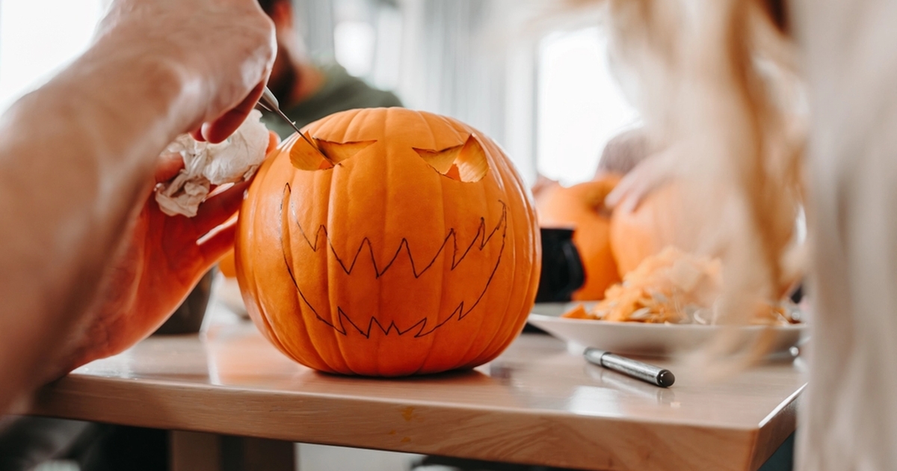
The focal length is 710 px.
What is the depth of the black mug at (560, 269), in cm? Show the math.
Edge pixels: (563, 227), (558, 302)
True size ≈ 11.1 cm
Size in pixels = √((563 − 558)² + (302 − 227)²) = 75 px
Distance from the camera = focal length × true size ÷ size in pixels = 710 × 11.1 ÷ 75 = 105.1 cm
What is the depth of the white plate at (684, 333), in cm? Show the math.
Edge pixels: (528, 323), (796, 345)
True size ≈ 28.9 cm
Size in pixels = √((796 − 528)² + (345 − 323)²) = 269 px
Distance from the camera = focal length × true size ÷ size in pixels = 710 × 28.9 ÷ 269 = 76.3 cm
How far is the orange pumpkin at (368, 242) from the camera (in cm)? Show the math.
Edge pixels: (234, 244), (541, 244)
True size ≈ 27.9 cm
Size in pixels = 541 − 234 = 307 px
Distance from the camera = focal length × true size ÷ size in pixels = 710 × 27.9 ÷ 307 = 64.5 cm
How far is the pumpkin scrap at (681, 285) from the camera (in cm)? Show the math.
Edge pixels: (563, 314), (792, 314)
True size ≈ 27.6 cm
Size in pixels = 792 − 563 = 229 px
Distance from the camera = focal length × true size ÷ size in pixels = 710 × 27.6 ÷ 229 = 85.6 cm
